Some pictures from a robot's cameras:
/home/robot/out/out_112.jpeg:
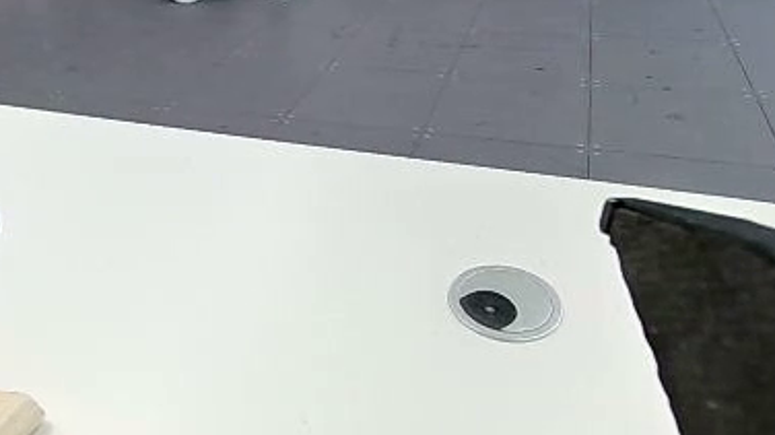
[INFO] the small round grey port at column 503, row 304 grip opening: 5.6 cm
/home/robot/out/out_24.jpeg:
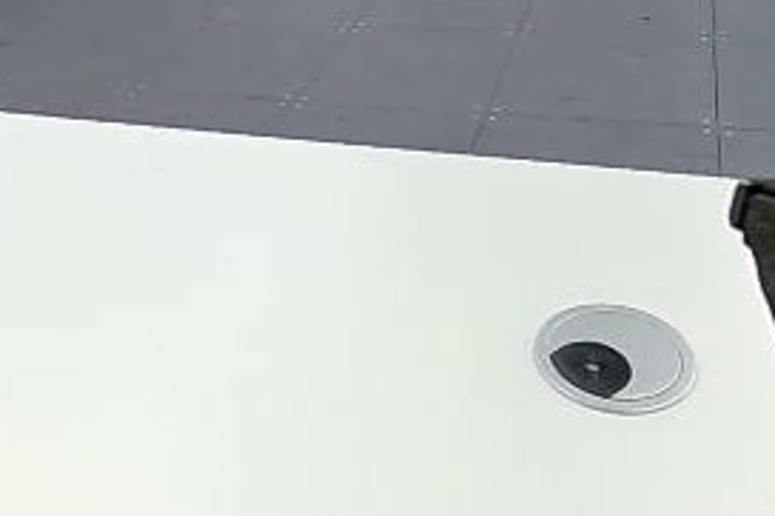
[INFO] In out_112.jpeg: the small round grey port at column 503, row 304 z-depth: 33.9 cm
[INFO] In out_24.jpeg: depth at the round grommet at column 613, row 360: 33.2 cm
